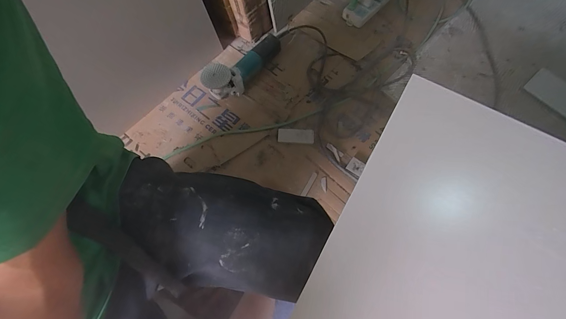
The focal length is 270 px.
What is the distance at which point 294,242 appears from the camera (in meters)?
0.298

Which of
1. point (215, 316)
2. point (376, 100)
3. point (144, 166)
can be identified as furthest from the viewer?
point (376, 100)

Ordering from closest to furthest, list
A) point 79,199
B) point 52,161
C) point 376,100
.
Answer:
point 52,161 → point 79,199 → point 376,100

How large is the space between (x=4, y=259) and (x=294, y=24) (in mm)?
814

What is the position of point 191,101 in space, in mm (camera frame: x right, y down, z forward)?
(-255, -163, 747)

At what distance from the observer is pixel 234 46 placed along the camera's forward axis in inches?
31.47

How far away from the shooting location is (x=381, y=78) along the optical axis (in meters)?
0.749

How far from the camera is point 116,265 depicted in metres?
0.351

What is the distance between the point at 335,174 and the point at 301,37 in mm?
431

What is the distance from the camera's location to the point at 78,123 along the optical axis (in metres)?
0.237

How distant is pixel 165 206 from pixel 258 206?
0.113 m

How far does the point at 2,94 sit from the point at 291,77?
66.7cm

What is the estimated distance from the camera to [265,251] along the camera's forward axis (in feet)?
0.977

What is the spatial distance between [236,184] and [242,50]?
1.878 ft

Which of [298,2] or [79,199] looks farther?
[298,2]

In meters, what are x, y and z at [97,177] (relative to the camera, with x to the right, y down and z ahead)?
(-0.234, 0.022, 0.337)

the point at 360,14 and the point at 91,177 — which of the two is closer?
the point at 91,177

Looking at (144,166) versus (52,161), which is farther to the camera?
(144,166)

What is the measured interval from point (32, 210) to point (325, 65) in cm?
71.8

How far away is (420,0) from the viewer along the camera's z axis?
0.921m

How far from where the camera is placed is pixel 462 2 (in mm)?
869

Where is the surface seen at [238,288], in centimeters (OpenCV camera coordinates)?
(-5.3, 15.4, 32.0)

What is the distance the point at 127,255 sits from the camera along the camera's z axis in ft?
1.102
